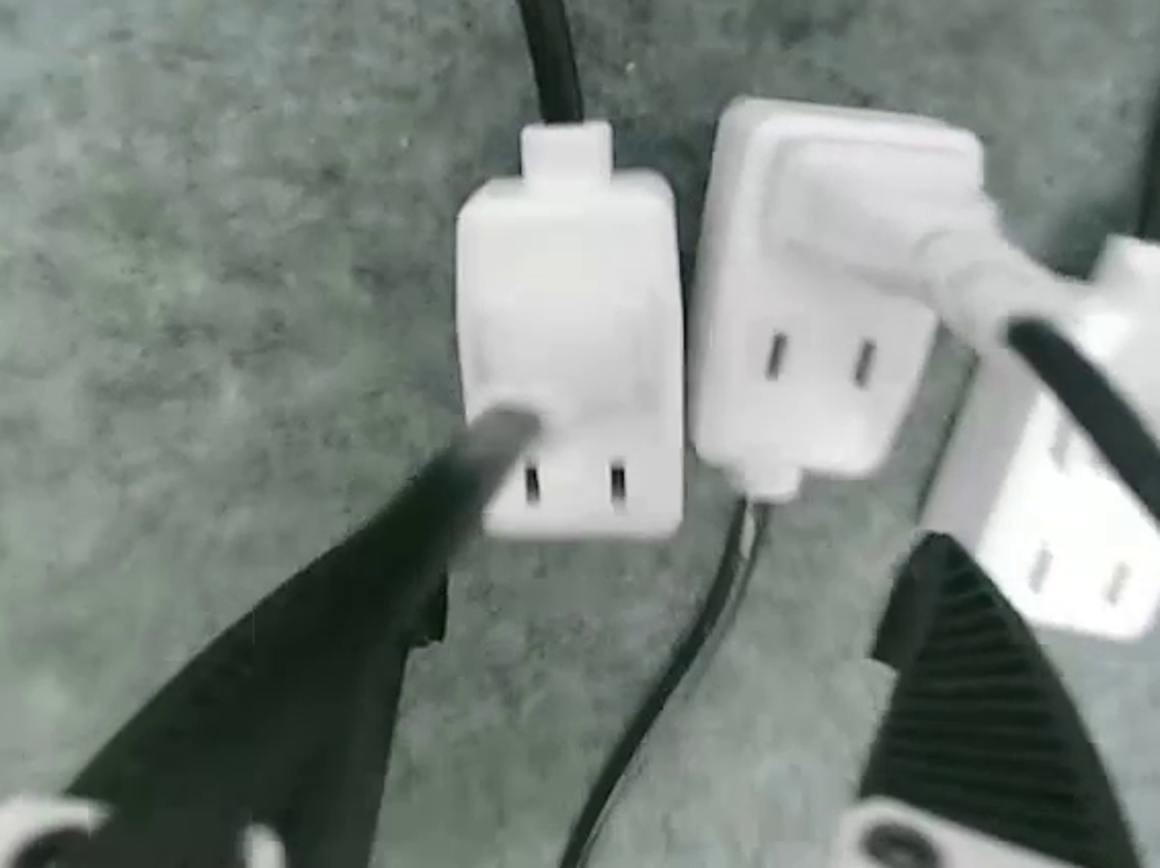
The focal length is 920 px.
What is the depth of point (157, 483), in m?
0.152
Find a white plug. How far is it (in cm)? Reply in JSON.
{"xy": [567, 259], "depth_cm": 11.6}
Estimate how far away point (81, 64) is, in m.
0.128
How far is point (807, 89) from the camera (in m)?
0.130
